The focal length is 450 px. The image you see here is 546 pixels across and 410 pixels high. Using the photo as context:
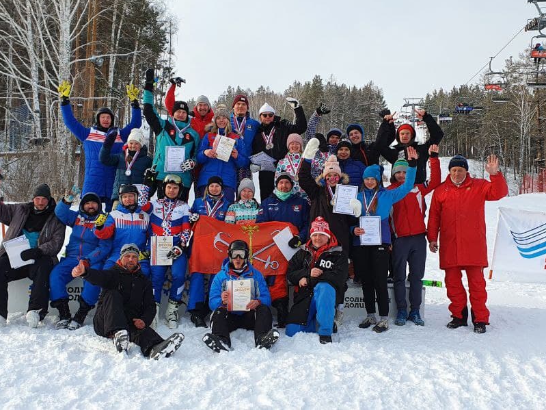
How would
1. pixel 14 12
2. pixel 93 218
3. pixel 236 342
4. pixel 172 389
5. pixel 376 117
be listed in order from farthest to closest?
pixel 376 117, pixel 14 12, pixel 93 218, pixel 236 342, pixel 172 389

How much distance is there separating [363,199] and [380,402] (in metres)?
2.63

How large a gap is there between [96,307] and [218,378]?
6.42 feet

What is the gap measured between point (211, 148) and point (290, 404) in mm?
3596

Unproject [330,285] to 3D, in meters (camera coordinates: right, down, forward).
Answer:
(0.57, 0.81, 4.61)

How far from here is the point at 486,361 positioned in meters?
4.01

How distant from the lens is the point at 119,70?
21598 mm

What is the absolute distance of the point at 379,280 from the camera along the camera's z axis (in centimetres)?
510

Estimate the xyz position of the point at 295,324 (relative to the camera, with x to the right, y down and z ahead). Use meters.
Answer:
(0.23, 1.22, 4.63)

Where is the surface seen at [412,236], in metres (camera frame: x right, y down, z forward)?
(1.61, 0.36, 5.32)

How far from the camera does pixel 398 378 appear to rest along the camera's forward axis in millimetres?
3566

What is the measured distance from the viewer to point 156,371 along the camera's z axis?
11.6 ft

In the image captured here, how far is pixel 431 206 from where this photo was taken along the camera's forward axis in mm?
5375

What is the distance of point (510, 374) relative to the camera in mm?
3743

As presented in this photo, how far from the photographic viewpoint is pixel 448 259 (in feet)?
17.0

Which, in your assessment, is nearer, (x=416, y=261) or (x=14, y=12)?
(x=416, y=261)

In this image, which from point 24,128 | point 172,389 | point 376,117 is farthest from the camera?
point 376,117

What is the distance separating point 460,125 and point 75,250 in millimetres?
65720

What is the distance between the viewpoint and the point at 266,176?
6.28 metres

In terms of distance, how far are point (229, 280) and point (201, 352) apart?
2.55 ft

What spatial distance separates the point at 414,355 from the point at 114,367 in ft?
8.46

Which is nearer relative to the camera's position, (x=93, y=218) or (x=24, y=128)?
(x=93, y=218)

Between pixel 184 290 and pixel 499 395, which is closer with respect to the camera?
pixel 499 395
